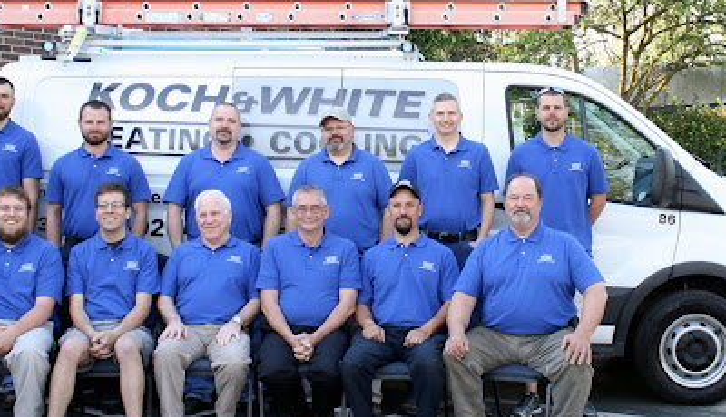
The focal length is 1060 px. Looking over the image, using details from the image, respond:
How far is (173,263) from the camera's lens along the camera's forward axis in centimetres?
590

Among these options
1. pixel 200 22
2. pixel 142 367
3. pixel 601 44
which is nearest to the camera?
pixel 142 367

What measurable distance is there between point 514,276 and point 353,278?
2.88 feet

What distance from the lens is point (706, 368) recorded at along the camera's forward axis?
6875 mm

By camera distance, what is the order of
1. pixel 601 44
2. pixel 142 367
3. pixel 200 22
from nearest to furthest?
pixel 142 367
pixel 200 22
pixel 601 44

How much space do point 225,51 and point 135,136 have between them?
2.69ft

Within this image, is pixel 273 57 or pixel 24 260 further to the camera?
pixel 273 57

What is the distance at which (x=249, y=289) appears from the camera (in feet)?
19.6

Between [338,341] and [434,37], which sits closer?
[338,341]

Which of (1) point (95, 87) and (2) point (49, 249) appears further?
(1) point (95, 87)

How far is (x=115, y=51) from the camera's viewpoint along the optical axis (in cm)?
706

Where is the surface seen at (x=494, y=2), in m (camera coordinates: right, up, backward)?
(0.81, 1.28, -6.57)

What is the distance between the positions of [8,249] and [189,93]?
1690mm

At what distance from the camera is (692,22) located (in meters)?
15.4

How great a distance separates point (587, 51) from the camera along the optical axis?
18445 millimetres

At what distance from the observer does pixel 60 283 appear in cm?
569

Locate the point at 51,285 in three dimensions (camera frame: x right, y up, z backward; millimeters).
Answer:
(-1680, -416, -5659)

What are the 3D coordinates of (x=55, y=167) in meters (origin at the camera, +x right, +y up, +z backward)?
(-1.90, 0.25, -6.48)

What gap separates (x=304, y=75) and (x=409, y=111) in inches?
28.2

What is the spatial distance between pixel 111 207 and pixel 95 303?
21.5 inches

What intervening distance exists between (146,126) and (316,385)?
223 cm

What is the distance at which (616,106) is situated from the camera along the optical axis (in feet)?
22.3

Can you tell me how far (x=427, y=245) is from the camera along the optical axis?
587cm
